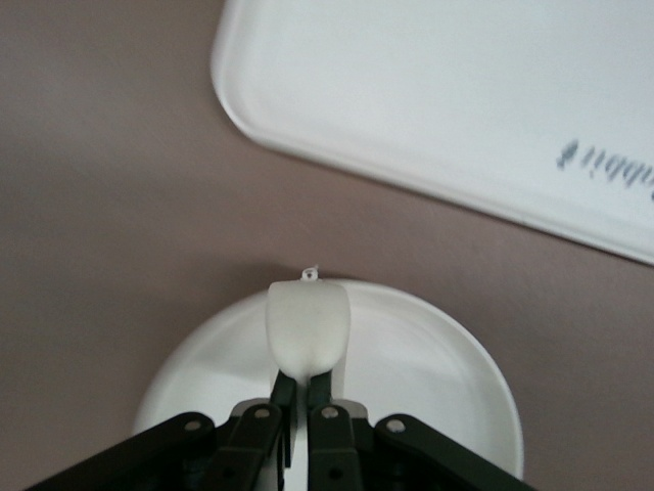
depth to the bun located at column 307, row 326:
0.142 m.
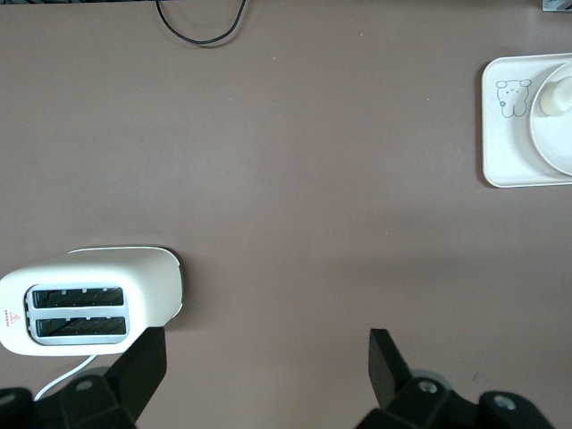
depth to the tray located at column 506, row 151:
0.602 m.
